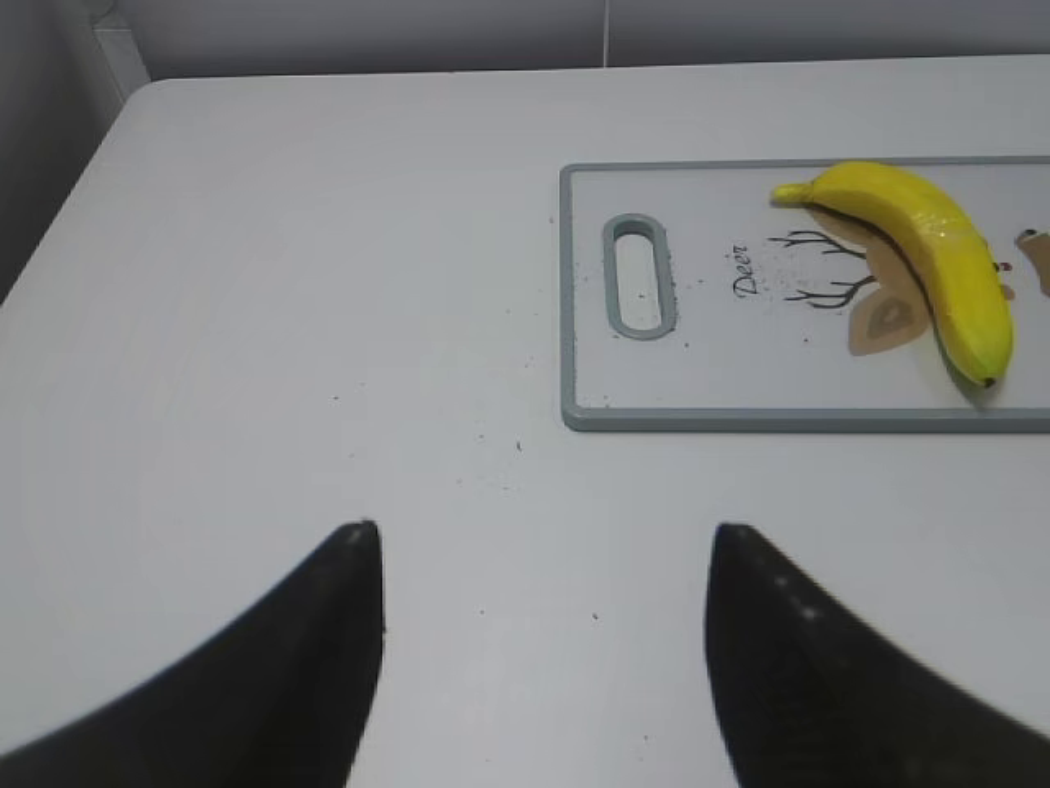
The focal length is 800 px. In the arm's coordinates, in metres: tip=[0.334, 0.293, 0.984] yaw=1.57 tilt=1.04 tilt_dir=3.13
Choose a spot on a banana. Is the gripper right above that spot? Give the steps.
Banana: at (945, 250)
Spot straight below the gripper: below the picture
Gap right in the picture: about 0.231 m
Gap up in the picture: about 0.286 m
Picture right, in the arm's axes = (cos(yaw), sin(yaw)) = (cos(1.57), sin(1.57)) = (0.001, 1.000)
Picture up, in the arm's axes = (-sin(yaw), cos(yaw)) = (-1.000, 0.001)
Move = gap right * picture right + gap up * picture up = 0.231 * (0.001, 1.000) + 0.286 * (-1.000, 0.001) = (-0.286, 0.231) m
Goal = tip + move = (0.334, 0.293) + (-0.286, 0.231) = (0.048, 0.524) m
Length of the move = sqrt((-0.286)^2 + 0.231^2) = 0.368 m
Lined up (within 0.02 m)? 0.368 >= 0.02, so no
